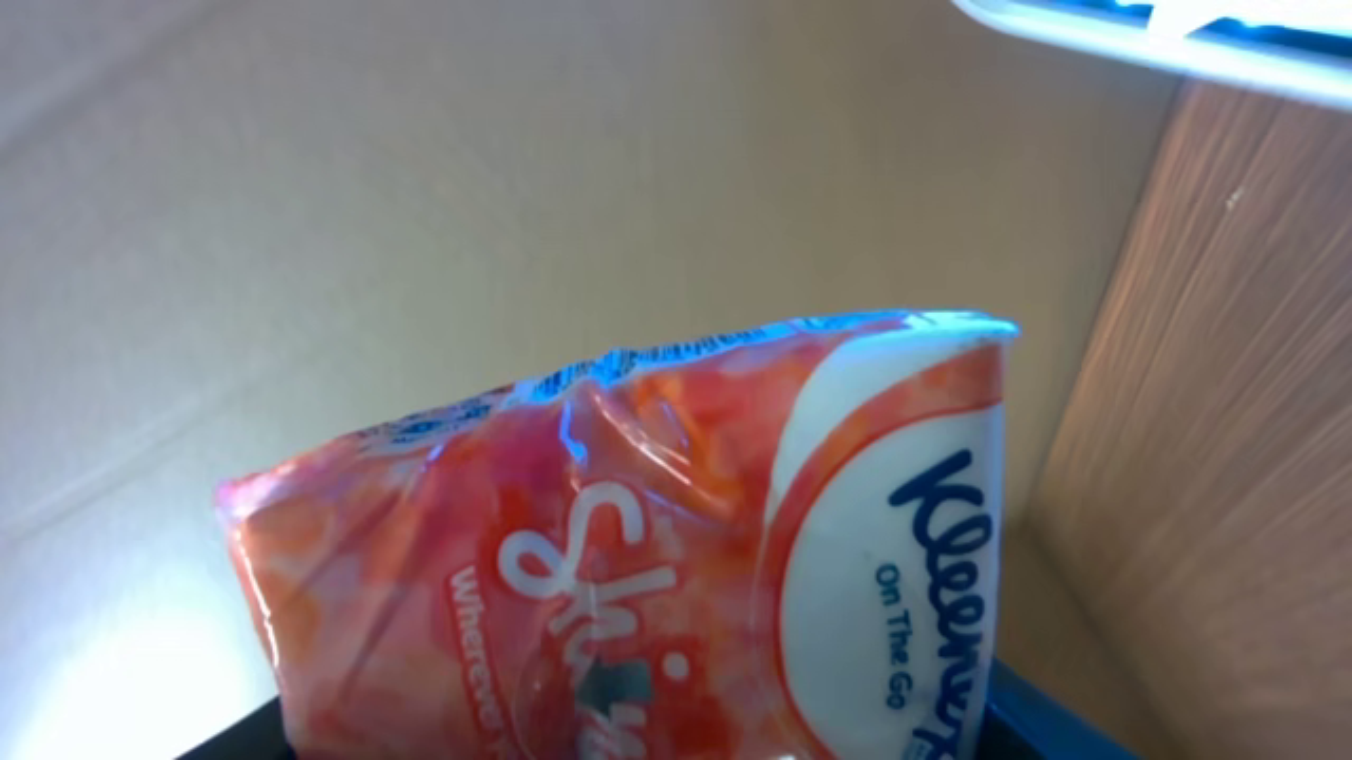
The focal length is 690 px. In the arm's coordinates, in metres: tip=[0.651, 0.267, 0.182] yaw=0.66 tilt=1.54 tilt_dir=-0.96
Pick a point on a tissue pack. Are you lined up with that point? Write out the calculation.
Tissue pack: at (636, 552)
Spot straight below the gripper: right of the image
Gap right in the image ≈ -0.027 m
Gap up in the image ≈ 0.024 m
Image right, in the arm's axes = (cos(yaw), sin(yaw)) = (cos(0.66), sin(0.66)) = (0.790, 0.613)
Image up, in the arm's axes = (-sin(yaw), cos(yaw)) = (-0.613, 0.790)
Move = gap right × image right + gap up × image up = -0.027 × (0.790, 0.613) + 0.024 × (-0.613, 0.790) = (-0.036, 0.002) m
New position = tip + move = (0.651, 0.267) + (-0.036, 0.002) = (0.615, 0.269) m
Length of the move = √((-0.036)² + 0.002²) = 0.036 m
Lined up (within 0.02 m)? 0.036 ≥ 0.02, so no
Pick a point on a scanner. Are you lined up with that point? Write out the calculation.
Scanner: at (1141, 41)
Spot straight below the gripper: right of the image
Gap right in the image ≈ -0.032 m
Gap up in the image ≈ -0.050 m
Image right, in the arm's axes = (cos(yaw), sin(yaw)) = (cos(0.66), sin(0.66)) = (0.790, 0.613)
Image up, in the arm's axes = (-sin(yaw), cos(yaw)) = (-0.613, 0.790)
Move = gap right × image right + gap up × image up = -0.032 × (0.790, 0.613) + (-0.050) × (-0.613, 0.790) = (0.005, -0.059) m
New position = tip + move = (0.651, 0.267) + (0.005, -0.059) = (0.656, 0.208) m
Length of the move = √(0.005² + (-0.059)²) = 0.059 m
Lined up (within 0.02 m)? 0.059 ≥ 0.02, so no
